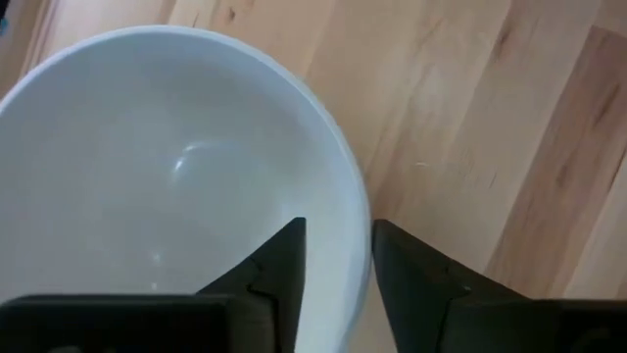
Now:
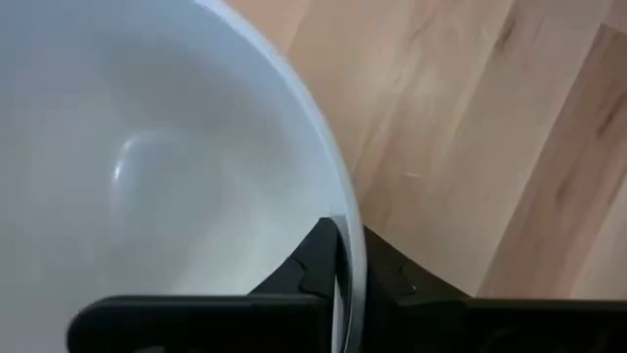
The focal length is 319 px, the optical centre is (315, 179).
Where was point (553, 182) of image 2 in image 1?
[553, 169]
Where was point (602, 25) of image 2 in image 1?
[593, 26]
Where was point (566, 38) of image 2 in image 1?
[560, 39]
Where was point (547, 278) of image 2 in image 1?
[552, 257]
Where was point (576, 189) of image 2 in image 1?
[576, 174]
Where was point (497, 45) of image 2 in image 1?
[495, 48]
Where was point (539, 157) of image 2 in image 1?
[539, 146]
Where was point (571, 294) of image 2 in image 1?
[576, 272]
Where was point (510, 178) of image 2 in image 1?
[513, 166]
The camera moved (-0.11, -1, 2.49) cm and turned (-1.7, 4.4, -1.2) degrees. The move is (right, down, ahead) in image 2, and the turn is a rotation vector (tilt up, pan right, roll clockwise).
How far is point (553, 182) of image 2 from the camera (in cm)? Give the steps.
Match in image 1: (553, 169)
Lens distortion: small
Corrected for the turn = (553, 169) rotated by (1.7, -4.4, 1.2) degrees = (517, 165)
Parallax in x = 517 − 553 = -36 px
Pixels from centre = 517 − 315 = 202 px
Depth = (focal length × move right − pixels from centre × move ahead) ÷ parallax = (319 × (-0.11) − 202 × 2.49) ÷ (-36) = (-35.09 − 502.98) ÷ (-36) = -538.07 ÷ (-36) = 14.9 cm
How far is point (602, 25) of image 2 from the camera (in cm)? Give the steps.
Match in image 1: (593, 26)
Lens distortion: small
Corrected for the turn = (593, 26) rotated by (1.7, -4.4, 1.2) degrees = (559, 29)
Parallax in x = 559 − 602 = -43 px
Pixels from centre = 559 − 315 = 244 px
Depth = (focal length × move right − pixels from centre × move ahead) ÷ parallax = (319 × (-0.11) − 244 × 2.49) ÷ (-43) = (-35.09 − 607.56) ÷ (-43) = -642.65 ÷ (-43) = 14.9 cm
